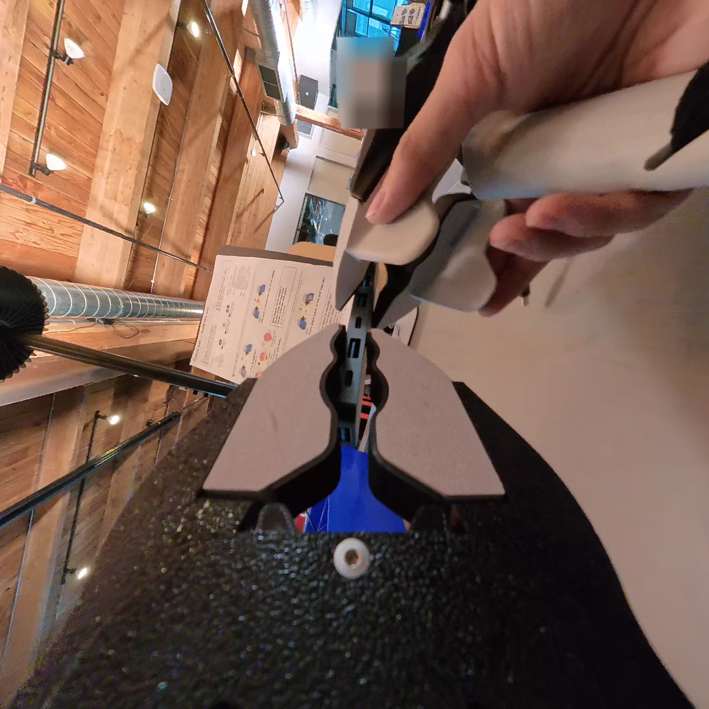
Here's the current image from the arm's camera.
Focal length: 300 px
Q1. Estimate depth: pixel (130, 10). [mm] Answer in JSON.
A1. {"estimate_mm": 2750}

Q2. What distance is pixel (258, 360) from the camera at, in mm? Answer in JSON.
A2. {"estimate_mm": 637}

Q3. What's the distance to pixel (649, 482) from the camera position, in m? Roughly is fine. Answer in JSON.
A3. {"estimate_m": 0.13}

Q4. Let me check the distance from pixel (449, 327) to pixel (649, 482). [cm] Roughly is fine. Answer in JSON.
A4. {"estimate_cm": 29}

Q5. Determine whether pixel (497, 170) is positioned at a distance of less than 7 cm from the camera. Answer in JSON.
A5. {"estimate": false}

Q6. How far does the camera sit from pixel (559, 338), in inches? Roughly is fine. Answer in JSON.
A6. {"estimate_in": 8}

